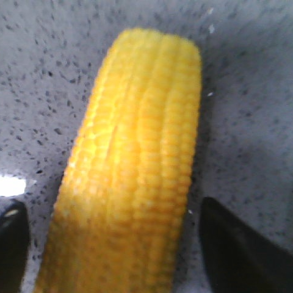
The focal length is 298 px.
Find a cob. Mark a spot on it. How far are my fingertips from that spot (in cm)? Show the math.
Where the fingertips would meet: at (114, 221), depth: about 11.7 cm
Cob: at (135, 177), depth: about 9.8 cm
Ahead = object depth - fingertip depth = 9.8 - 11.7 = -1.9 cm
Right of the fingertips: about 0.7 cm
Down from the fingertips: about -2.0 cm
Straight-line distance = sqrt(ahead^2 + right^2 + down^2) = sqrt((-1.9)^2 + 0.7^2 + (-2.0)^2) = 2.8 cm
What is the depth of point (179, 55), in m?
0.11
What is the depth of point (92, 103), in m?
0.11
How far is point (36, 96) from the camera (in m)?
0.14
